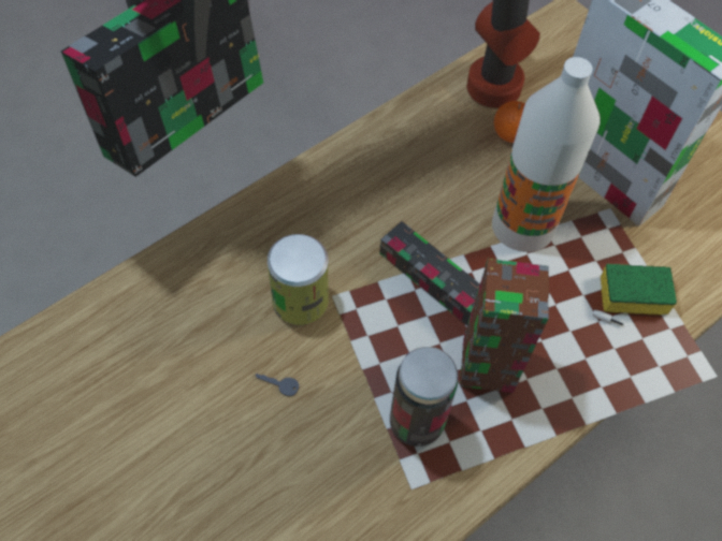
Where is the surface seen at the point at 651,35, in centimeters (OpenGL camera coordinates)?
(33.6, 27.2, -99.4)

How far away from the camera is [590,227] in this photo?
120.5 centimetres

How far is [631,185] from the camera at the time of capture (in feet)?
3.839

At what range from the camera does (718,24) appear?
104.85 inches

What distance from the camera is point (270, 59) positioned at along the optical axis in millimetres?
2533

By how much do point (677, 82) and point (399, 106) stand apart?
0.437 metres

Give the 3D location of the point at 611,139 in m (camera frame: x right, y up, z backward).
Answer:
(0.335, 0.176, -1.147)

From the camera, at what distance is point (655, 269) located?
1133mm

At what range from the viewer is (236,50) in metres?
0.979

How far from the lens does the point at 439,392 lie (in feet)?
2.989

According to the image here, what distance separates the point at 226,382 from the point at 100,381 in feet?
0.513

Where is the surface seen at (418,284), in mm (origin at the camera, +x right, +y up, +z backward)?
(77, -19, -1145)

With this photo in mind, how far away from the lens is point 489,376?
40.89 inches

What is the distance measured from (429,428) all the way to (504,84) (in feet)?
1.884

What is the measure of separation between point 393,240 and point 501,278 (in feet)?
0.803

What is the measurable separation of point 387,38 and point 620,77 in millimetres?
1609

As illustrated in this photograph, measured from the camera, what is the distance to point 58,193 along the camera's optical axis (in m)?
2.264

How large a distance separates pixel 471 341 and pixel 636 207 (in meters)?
0.357

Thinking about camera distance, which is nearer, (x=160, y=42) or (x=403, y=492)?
(x=160, y=42)
